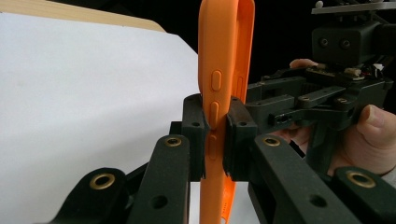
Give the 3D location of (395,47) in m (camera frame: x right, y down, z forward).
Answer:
(0.150, -0.049, 0.153)

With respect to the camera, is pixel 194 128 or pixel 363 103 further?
pixel 363 103

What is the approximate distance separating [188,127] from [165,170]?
0.025 metres

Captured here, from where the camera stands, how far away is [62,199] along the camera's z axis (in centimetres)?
17.9

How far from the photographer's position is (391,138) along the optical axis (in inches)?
6.31

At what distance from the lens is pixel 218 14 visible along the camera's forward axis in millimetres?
80

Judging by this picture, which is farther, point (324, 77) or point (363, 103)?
point (324, 77)

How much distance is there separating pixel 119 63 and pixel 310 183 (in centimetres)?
35.7

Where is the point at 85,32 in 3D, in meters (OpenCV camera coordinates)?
(-0.200, -0.142, 0.359)

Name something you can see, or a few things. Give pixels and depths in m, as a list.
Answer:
- case (224,46): 0.084 m

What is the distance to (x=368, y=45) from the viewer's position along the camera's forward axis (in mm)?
158

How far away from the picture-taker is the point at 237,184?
313mm

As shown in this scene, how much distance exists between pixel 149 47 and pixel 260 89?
1.110 feet

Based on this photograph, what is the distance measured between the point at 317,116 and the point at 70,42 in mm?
357

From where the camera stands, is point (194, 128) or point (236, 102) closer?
point (194, 128)

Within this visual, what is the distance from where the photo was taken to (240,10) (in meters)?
0.118

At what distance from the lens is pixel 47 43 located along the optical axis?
29.3 cm

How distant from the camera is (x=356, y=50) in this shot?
15.9 cm
